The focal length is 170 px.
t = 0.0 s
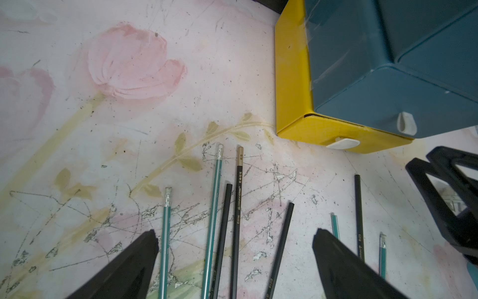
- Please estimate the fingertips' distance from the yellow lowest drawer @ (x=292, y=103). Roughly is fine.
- about 0.18 m
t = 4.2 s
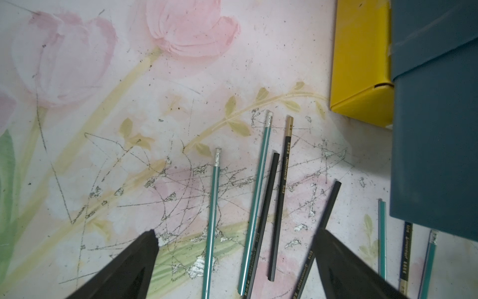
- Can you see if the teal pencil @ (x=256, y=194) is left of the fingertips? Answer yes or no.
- no
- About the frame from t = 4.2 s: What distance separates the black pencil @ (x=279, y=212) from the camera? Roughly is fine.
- about 0.19 m
